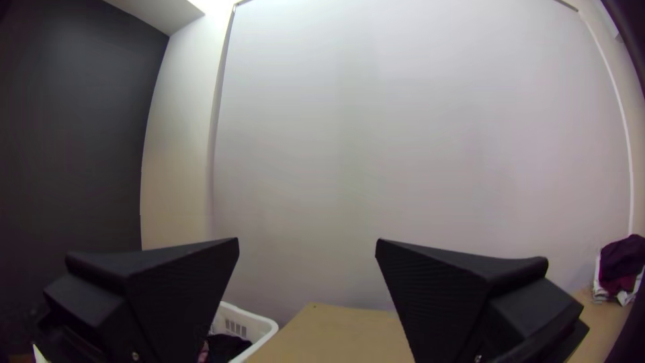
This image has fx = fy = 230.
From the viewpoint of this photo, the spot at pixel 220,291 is 0.085 m away.
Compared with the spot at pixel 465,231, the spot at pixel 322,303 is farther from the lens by 0.132 m.
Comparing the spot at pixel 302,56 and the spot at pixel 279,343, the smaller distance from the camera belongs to the spot at pixel 279,343.
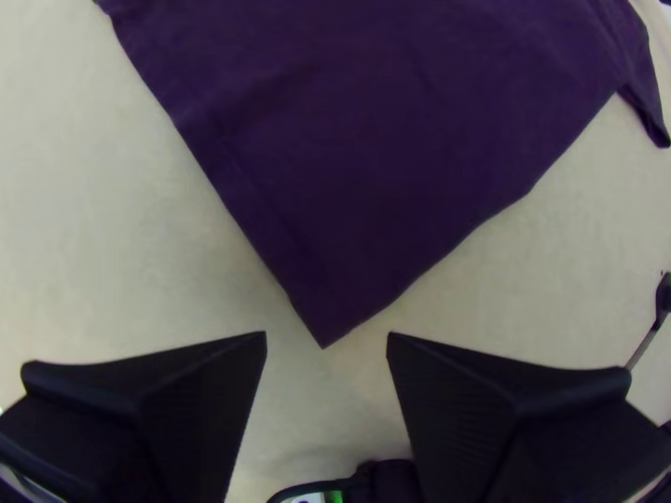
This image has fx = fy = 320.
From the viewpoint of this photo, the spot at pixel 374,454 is 0.166 m away.
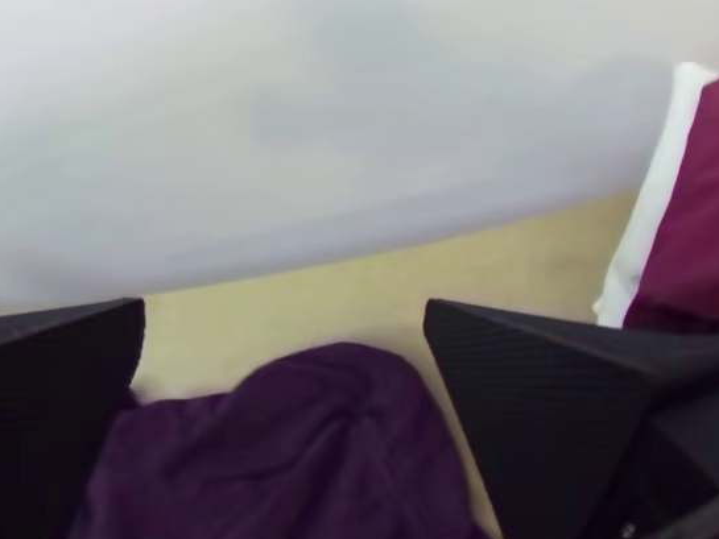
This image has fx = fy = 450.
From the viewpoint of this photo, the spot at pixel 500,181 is 0.377 m away.
